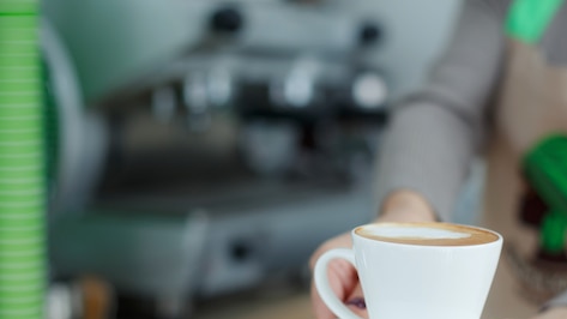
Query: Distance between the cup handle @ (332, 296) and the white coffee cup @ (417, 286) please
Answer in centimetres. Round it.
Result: Approximately 9 centimetres.
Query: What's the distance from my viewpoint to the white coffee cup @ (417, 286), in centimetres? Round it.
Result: Approximately 83 centimetres.
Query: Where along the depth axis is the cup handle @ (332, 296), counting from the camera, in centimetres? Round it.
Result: Approximately 90 centimetres.
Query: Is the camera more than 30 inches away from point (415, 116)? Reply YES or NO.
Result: YES.
